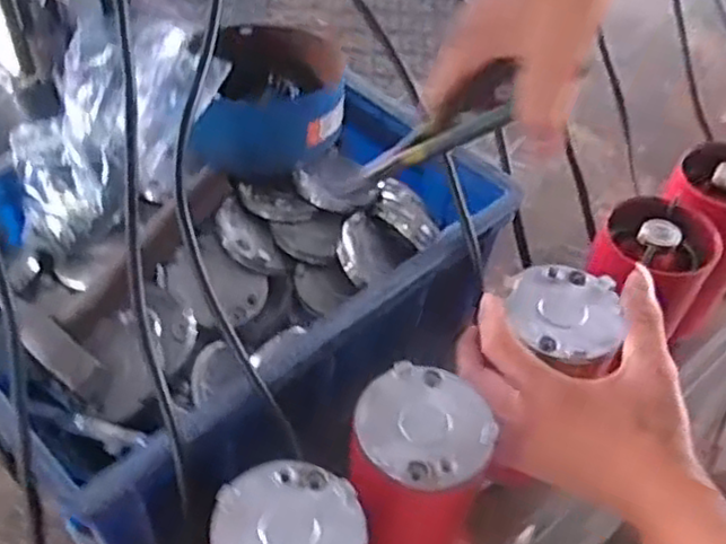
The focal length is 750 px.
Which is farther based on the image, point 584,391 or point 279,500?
point 584,391

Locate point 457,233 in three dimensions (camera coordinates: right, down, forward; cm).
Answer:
(6.7, -2.7, 56.0)

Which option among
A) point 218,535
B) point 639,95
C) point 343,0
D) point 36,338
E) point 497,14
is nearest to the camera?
point 218,535

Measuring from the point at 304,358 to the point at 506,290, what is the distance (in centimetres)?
13.4

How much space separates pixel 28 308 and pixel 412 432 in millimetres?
266

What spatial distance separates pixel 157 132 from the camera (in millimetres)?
542

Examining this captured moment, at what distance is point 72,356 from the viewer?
471 millimetres

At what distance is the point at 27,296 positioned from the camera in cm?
53.0

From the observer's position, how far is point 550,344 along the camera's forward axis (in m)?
0.454

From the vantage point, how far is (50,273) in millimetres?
532

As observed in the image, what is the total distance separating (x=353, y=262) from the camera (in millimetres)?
572

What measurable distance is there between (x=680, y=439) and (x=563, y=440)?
0.198ft

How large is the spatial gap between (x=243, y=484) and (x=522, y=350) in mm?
181

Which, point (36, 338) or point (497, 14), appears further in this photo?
point (36, 338)

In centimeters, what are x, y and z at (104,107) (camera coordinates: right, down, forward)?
(-17.4, -10.9, 50.0)

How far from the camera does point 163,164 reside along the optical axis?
0.552 m

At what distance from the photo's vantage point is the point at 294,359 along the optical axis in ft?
1.525

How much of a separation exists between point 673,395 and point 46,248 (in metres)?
0.424

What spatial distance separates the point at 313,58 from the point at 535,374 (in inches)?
14.29

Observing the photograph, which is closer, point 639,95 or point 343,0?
point 639,95

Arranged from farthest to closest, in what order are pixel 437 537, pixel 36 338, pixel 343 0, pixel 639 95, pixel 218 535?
pixel 343 0, pixel 639 95, pixel 437 537, pixel 36 338, pixel 218 535

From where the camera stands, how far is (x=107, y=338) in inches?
19.45

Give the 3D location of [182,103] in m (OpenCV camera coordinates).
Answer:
(-0.124, -0.113, 0.511)
